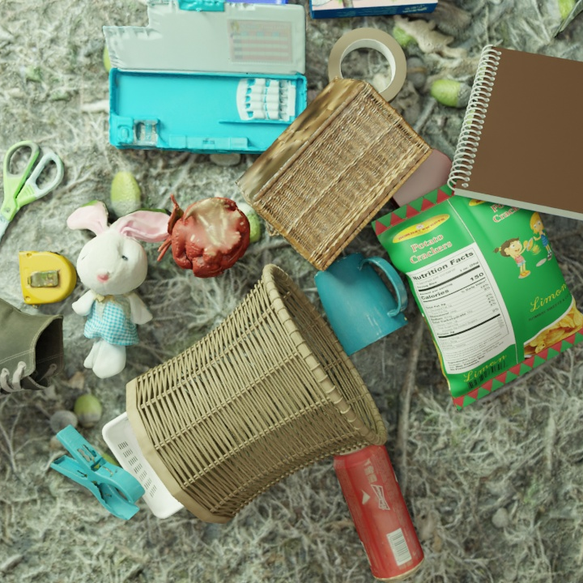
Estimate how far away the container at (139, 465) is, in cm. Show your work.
Opposite edges: (111, 420), (171, 516)
True span ≈ 13.3 cm
Span in pixels = √((171 − 111)² + (516 − 420)²) = 113 px
Focal length ≈ 740 px
Depth = focal length × true span / span in pixels = 740 × 13.3 / 113 = 87.1 cm
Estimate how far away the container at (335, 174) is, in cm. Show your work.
Opposite edges: (392, 107), (276, 231)
True span ≈ 19.1 cm
Span in pixels = √((392 − 276)² + (231 − 107)²) = 170 px
Depth = focal length × true span / span in pixels = 740 × 19.1 / 170 = 83.1 cm
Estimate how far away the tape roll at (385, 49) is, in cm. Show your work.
Opposite edges: (331, 50), (406, 76)
True span ≈ 9.6 cm
Span in pixels = √((406 − 331)² + (76 − 50)²) = 79 px
Depth = focal length × true span / span in pixels = 740 × 9.6 / 79 = 89.9 cm
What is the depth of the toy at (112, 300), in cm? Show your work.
Opposite edges: (130, 213), (101, 377)
True span ≈ 18.9 cm
Span in pixels = √((130 − 101)² + (377 − 213)²) = 167 px
Depth = focal length × true span / span in pixels = 740 × 18.9 / 167 = 83.7 cm
